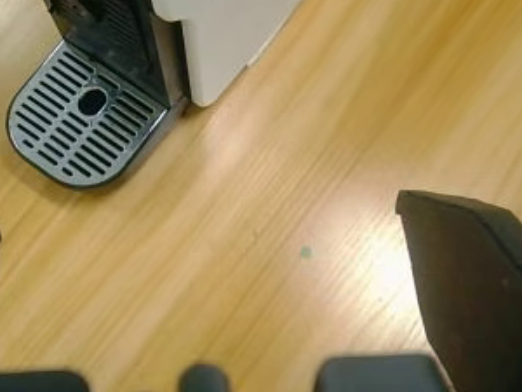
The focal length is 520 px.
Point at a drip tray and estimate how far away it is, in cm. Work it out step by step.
Position in the image: (79, 121)
Edges: (24, 86), (134, 158)
Apparent span = √((134 − 24)² + (158 − 86)²) = 131 px
Actual span ≈ 8.4 cm
Distance from the camera = focal length × actual span ÷ apparent span = 520 × 8.4 ÷ 131 = 33.3 cm
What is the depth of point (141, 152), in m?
0.309
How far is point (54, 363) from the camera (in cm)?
30.8
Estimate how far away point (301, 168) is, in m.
0.325
